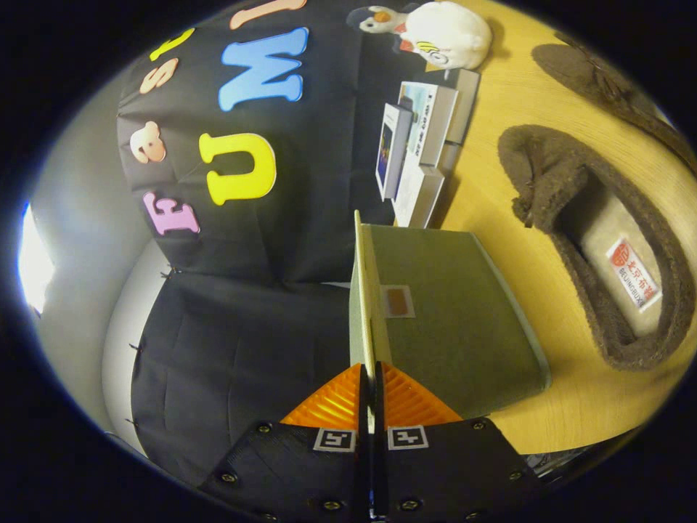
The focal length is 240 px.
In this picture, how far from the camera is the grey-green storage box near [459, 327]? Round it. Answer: About 19 cm.
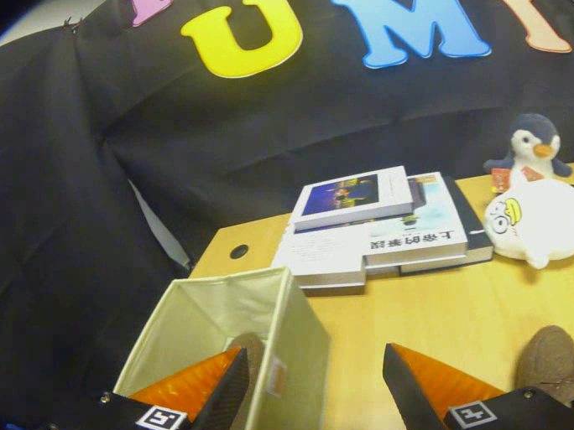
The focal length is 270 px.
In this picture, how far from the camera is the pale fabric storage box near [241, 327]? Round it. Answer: About 39 cm.
